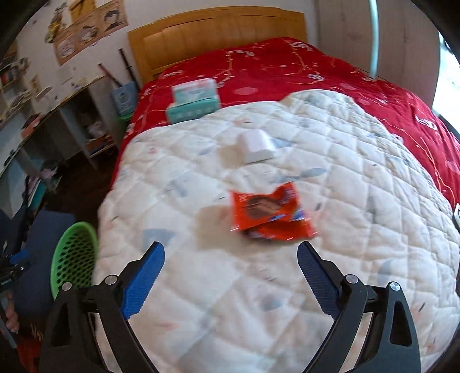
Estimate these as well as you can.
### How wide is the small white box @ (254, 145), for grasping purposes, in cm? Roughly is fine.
About 6 centimetres.

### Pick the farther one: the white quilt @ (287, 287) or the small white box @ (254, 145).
The small white box.

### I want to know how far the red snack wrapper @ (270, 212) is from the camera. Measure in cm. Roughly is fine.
About 21 centimetres.

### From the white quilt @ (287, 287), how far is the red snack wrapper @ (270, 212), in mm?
About 90 millimetres.

